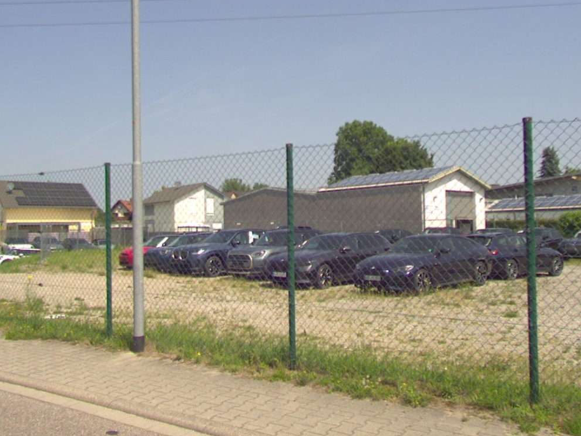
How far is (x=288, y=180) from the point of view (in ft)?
17.8

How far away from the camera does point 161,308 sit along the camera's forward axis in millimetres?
13373

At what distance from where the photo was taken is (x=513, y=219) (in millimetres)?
61431

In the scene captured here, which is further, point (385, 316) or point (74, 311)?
point (74, 311)

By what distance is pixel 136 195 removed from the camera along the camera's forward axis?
6214mm

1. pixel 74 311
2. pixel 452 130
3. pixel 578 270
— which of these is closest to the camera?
pixel 452 130

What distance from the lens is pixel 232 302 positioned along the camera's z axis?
1394 cm

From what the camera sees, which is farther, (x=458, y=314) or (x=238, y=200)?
(x=238, y=200)

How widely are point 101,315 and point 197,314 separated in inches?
80.5

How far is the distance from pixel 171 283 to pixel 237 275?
90.0 inches

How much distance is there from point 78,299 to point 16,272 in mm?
11884

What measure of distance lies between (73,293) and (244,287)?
5.00 meters

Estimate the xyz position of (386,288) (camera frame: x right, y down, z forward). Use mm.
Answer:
(2325, 1672, 14479)

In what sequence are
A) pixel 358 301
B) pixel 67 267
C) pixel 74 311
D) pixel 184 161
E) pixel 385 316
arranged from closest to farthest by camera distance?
1. pixel 184 161
2. pixel 385 316
3. pixel 74 311
4. pixel 358 301
5. pixel 67 267

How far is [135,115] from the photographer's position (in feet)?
20.3

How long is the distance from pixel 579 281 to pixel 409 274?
7622 mm

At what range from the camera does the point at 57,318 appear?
1187 centimetres

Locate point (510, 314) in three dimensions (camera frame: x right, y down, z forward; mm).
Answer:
(4388, 1871, 12082)

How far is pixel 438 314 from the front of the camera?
12.0 m

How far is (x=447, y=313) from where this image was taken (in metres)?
12.2

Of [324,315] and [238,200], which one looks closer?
[324,315]

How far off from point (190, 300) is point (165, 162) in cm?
904

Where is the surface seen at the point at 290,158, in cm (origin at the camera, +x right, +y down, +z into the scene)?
(-1, -53, 538)
